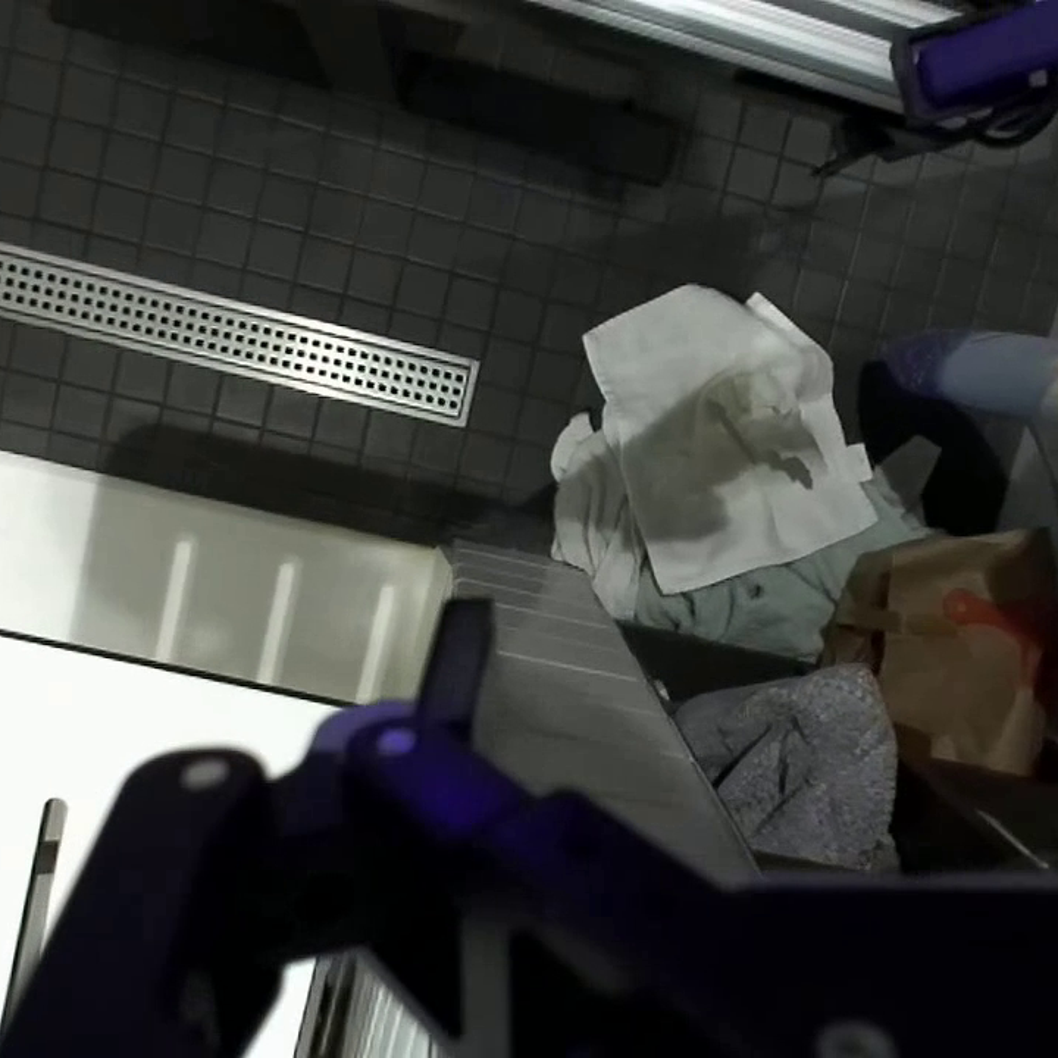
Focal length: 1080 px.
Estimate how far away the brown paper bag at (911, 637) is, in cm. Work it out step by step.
Real size: about 20.7 cm
Opposite edges: (827, 627), (1045, 654)
Apparent size = sqrt((1045 - 827)^2 + (654 - 627)^2) = 220 px
Depth = focal length * real size / apparent size = 1080 * 20.7 / 220 = 101.6 cm
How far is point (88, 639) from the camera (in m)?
1.117
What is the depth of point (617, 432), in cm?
113.0
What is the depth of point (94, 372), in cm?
107.5
